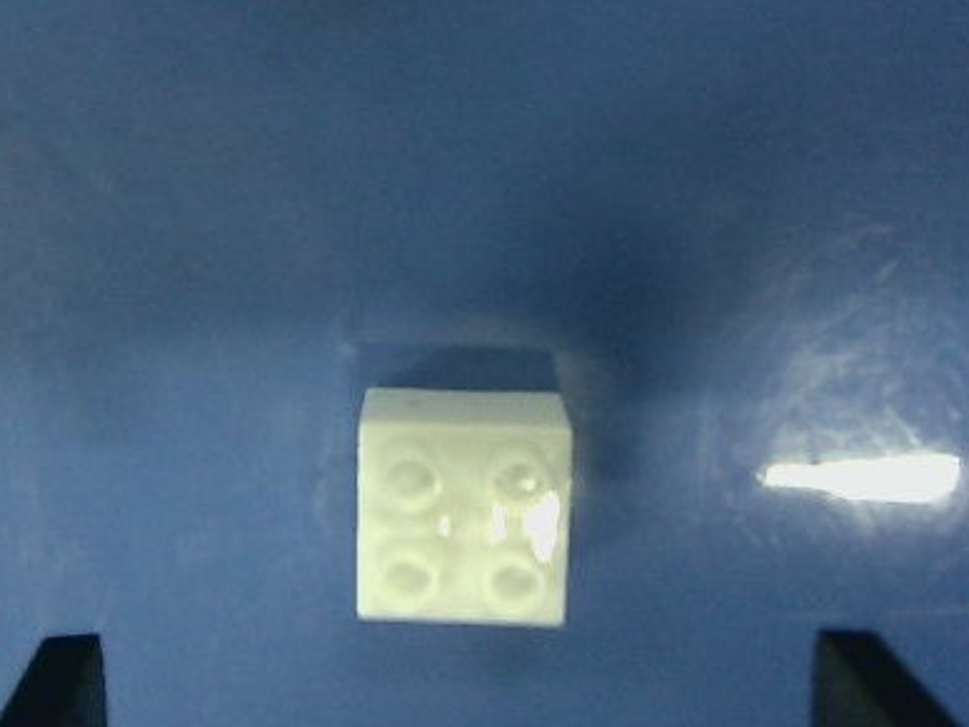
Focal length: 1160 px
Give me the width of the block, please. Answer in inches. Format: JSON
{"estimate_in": 1.4}

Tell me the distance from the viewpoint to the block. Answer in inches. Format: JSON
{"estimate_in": 7.5}

